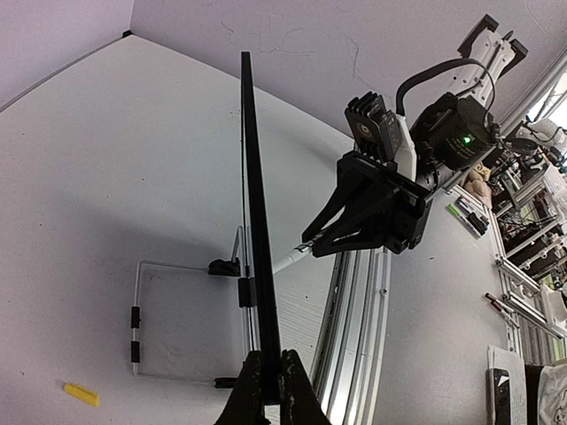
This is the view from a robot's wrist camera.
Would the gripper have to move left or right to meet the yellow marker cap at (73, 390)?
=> Left.
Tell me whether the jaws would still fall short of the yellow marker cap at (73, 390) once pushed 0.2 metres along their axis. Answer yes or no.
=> No.
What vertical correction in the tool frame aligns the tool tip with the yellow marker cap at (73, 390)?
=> Down: 0.203 metres.
